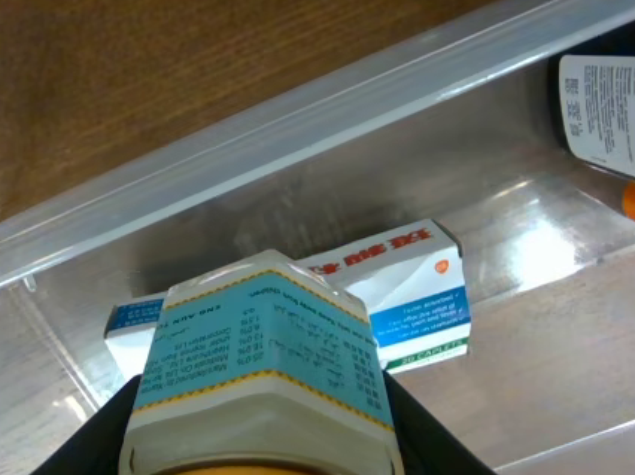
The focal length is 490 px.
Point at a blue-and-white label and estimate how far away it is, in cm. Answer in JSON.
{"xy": [261, 328], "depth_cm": 7.6}
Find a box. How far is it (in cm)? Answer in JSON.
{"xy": [398, 268], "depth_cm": 15.7}
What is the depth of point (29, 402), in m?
0.212
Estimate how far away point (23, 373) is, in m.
0.206
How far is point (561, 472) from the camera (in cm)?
24.5
